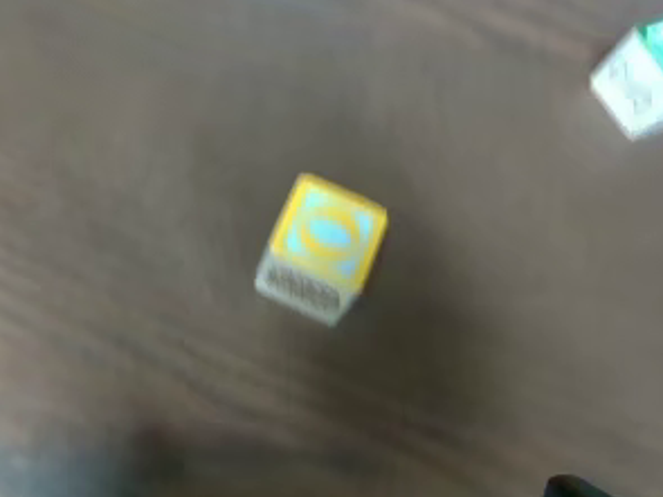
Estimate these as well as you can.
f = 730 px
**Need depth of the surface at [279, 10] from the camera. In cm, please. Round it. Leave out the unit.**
30

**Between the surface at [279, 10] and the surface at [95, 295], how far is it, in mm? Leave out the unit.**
143

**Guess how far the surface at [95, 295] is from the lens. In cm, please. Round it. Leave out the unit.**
23

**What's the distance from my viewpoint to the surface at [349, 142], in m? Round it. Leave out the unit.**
0.28

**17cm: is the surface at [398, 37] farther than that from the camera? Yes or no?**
yes

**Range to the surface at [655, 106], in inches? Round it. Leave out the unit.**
12

